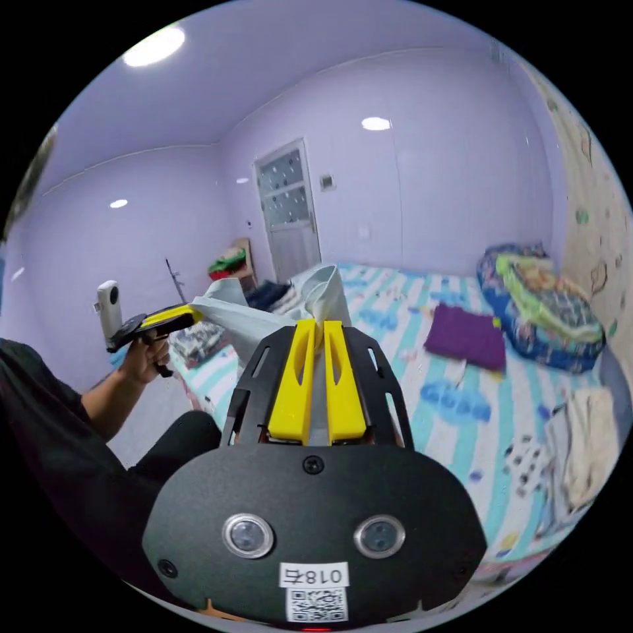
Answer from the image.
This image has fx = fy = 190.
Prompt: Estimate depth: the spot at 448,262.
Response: About 126.6 centimetres from the camera.

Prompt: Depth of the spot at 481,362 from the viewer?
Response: I'd say 49.1 centimetres.

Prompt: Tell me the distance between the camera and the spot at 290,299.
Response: I'd estimate 115.1 centimetres.

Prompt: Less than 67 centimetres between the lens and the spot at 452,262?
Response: no

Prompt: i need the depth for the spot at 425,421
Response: Looks like 41.7 centimetres.

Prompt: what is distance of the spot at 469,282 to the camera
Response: The camera is 113.1 centimetres from the spot at 469,282.

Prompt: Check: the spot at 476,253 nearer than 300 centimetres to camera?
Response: yes

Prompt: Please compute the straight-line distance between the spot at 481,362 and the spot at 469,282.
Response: 98.5 centimetres or so.

